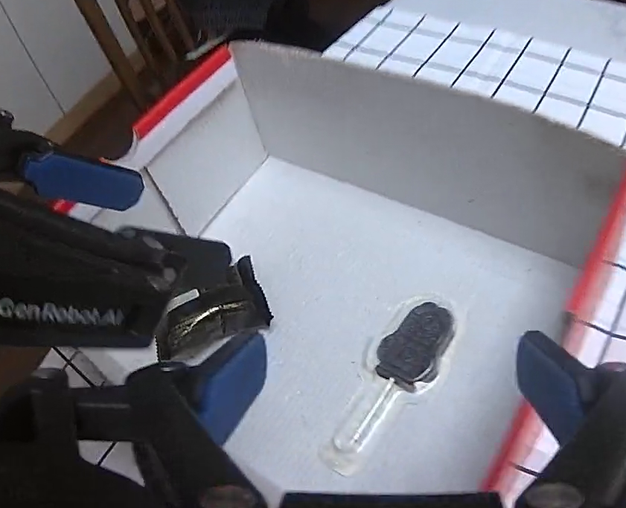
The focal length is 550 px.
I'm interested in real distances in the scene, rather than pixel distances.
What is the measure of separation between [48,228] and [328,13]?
1981mm

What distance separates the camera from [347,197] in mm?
395

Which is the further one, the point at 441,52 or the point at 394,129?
the point at 441,52

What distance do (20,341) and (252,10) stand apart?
3.656ft

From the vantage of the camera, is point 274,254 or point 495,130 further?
point 274,254

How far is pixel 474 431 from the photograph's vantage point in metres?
0.28

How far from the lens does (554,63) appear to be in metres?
0.43

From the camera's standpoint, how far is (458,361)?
304 millimetres

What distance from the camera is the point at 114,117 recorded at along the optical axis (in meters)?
1.80

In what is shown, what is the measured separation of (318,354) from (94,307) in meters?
0.22

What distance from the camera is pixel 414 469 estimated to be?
0.28 metres

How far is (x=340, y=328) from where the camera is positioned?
33.7 centimetres

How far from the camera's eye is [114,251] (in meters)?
0.14

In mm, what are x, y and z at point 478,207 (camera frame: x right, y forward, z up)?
(101, 329, 28)

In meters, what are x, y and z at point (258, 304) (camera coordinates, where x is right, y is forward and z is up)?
(-0.034, 0.339, -0.031)

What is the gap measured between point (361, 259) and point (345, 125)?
0.09 m

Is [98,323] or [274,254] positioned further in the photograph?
[274,254]

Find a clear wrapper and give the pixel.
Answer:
[417,343]
